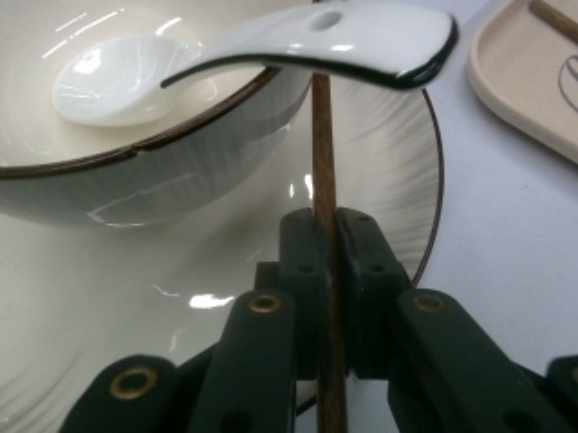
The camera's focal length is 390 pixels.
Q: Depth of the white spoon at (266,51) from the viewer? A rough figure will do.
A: roughly 70 millimetres
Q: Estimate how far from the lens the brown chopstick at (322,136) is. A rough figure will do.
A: roughly 113 millimetres
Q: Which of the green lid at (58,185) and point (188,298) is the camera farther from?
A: I can't see the green lid here.
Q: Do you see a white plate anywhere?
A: yes
